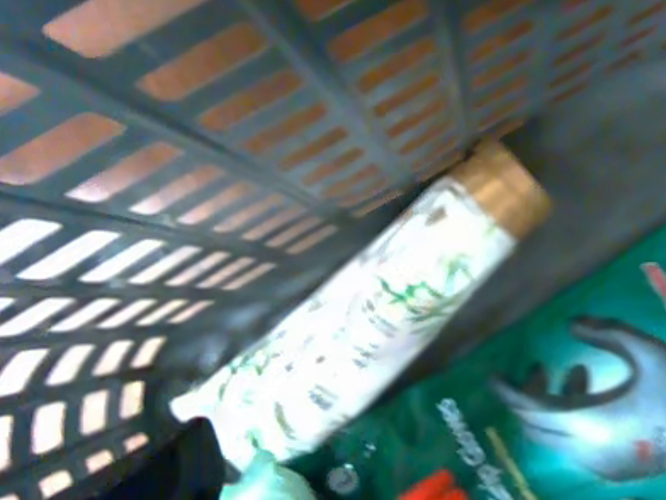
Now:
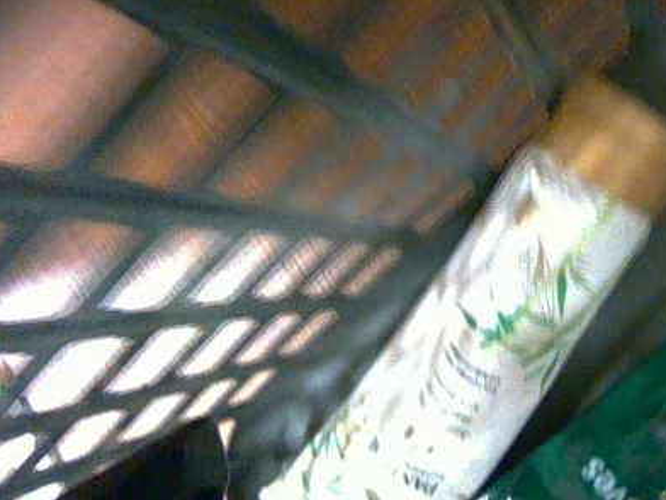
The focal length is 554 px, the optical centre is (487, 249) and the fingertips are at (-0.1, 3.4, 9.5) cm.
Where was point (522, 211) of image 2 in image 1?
[434, 217]
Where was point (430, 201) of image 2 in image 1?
[371, 198]
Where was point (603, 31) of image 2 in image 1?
[509, 116]
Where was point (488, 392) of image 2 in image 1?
[388, 337]
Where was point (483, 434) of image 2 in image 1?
[377, 368]
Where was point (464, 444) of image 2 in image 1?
[362, 373]
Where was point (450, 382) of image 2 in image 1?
[361, 326]
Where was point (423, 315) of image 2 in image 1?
[345, 278]
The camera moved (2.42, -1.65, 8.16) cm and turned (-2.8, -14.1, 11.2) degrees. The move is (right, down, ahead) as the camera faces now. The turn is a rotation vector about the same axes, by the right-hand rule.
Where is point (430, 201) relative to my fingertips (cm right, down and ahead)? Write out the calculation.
Same point in image 1: (371, 198)
Lens distortion: small
Without the rotation = (371, 198) rotated by (2.8, 14.1, -11.2) degrees = (498, 182)
Disparity in x = 498 - 430 = 68 px
Pixels from centre = 498 - 487 = 11 px
Depth = (focal length × move right - pixels from centre × move ahead) / disparity = (554 × 2.42 - 11 × 8.16) / 68 = (1340.68 - 89.76) / 68 = 1250.92 / 68 = 18.4 cm
Right of the camera = (x - centre x) × depth / focal length = (430 - 487) × 18.4 / 554 = -1.9 cm
Down from the camera = (y - centre y) × depth / focal length = (201 - 249) × 18.4 / 554 = -1.6 cm
From the fingertips = (right, down, depth) - fingertips = (-1.9, -1.6, 18.4) - (-0.1, 3.4, 9.5) = (-1.8, -5.0, 8.9) cm
Between the fingers? no
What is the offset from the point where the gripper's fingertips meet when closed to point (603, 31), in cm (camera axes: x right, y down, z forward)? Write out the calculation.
Same point in image 1: (509, 116)
Lens distortion: small
Without the rotation = (509, 116) rotated by (2.8, 14.1, -11.2) degrees = (619, 66)
Disparity in y = 66 - 31 = 35 px
Pixels from centre = 66 - 249 = -183 px
Depth = (focal length × move down - pixels from centre × move ahead) / disparity = (554 × (-1.65) - (-183) × 8.16) / 35 = (-914.1 - (-1493.28)) / 35 = 579.18 / 35 = 16.5 cm
Right of the camera = (x - centre x) × depth / focal length = (603 - 487) × 16.5 / 554 = 3.5 cm
Down from the camera = (y - centre y) × depth / focal length = (31 - 249) × 16.5 / 554 = -6.5 cm
From the fingertips = (right, down, depth) - fingertips = (3.5, -6.5, 16.5) - (-0.1, 3.4, 9.5) = (3.6, -9.9, 7.0) cm
Between the fingers? no
